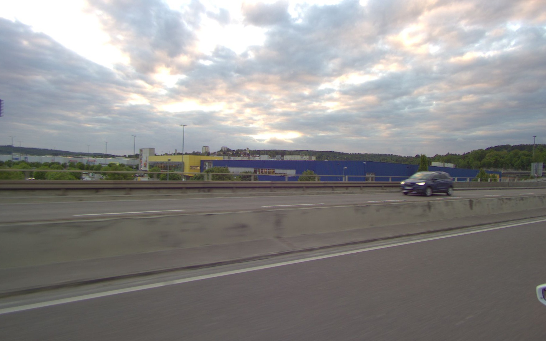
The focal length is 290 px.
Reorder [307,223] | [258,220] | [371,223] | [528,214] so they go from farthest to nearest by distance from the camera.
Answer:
[528,214]
[371,223]
[307,223]
[258,220]

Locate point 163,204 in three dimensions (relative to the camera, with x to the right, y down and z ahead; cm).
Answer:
(-420, 124, 1105)

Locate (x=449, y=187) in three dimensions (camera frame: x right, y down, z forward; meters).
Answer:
(12.06, 1.09, 19.87)

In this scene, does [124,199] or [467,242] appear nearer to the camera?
[467,242]

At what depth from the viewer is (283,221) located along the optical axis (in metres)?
6.23

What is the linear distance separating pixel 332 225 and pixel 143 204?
24.4 ft

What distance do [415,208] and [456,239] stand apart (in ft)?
5.95

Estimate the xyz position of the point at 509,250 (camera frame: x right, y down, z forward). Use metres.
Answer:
(4.91, 1.59, 6.02)

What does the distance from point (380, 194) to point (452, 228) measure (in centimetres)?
1108

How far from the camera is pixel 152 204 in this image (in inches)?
432

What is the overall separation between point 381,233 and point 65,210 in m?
9.20

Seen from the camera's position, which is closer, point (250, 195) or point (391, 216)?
point (391, 216)

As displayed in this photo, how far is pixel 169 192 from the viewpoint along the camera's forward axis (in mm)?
13956

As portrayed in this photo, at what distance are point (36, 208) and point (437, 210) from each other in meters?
12.8

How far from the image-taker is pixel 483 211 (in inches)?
421

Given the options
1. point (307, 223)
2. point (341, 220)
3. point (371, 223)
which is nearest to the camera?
point (307, 223)

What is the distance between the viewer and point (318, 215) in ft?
22.1

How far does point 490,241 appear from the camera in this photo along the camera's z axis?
684 centimetres

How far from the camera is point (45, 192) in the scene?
11.6 m

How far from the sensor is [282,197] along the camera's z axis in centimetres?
1532

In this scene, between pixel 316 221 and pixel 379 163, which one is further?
pixel 379 163

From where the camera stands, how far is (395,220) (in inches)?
319

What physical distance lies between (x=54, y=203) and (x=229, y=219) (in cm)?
882
